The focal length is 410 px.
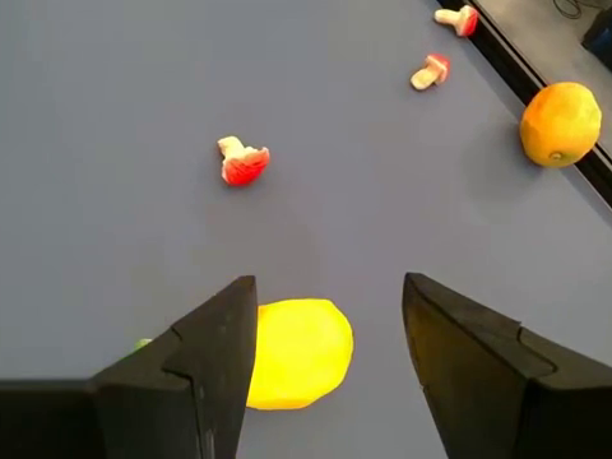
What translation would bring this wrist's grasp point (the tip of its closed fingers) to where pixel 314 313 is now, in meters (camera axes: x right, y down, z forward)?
(-0.001, 0.021, 0.084)

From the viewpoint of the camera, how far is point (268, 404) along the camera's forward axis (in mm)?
179

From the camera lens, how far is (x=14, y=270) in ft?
0.642

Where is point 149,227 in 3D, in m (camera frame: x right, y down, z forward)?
(-0.088, -0.001, 0.228)

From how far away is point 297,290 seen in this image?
0.793 feet

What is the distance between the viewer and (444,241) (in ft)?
0.964

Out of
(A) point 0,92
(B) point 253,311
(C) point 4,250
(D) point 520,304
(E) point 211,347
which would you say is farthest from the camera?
(D) point 520,304

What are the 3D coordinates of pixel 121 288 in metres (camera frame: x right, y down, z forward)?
(-0.095, 0.030, 0.209)

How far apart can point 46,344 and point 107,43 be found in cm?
19.9

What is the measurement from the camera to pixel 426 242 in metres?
0.289

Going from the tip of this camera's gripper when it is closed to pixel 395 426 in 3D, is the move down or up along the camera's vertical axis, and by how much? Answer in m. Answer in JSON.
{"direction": "down", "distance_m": 0.088}

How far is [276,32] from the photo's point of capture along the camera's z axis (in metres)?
0.331

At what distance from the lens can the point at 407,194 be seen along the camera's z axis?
302 millimetres

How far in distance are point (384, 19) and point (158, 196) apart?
0.914ft

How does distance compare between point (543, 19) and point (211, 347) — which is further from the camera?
point (543, 19)

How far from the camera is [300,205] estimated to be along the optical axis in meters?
0.267

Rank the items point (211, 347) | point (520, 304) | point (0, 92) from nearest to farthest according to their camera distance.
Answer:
point (211, 347)
point (0, 92)
point (520, 304)

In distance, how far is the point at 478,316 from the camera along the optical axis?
0.081 meters

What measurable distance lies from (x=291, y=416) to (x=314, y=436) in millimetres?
15

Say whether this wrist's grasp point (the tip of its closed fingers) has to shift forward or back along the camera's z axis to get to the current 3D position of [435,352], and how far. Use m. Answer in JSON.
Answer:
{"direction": "back", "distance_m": 0.020}

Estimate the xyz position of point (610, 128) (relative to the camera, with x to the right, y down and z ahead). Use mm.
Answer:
(1424, -476, 2003)

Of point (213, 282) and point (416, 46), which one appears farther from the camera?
point (416, 46)

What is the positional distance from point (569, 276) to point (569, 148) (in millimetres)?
98

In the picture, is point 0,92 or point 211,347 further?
point 0,92

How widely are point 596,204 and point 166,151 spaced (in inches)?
14.06

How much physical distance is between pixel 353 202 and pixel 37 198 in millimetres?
189

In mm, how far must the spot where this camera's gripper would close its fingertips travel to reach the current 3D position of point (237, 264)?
134
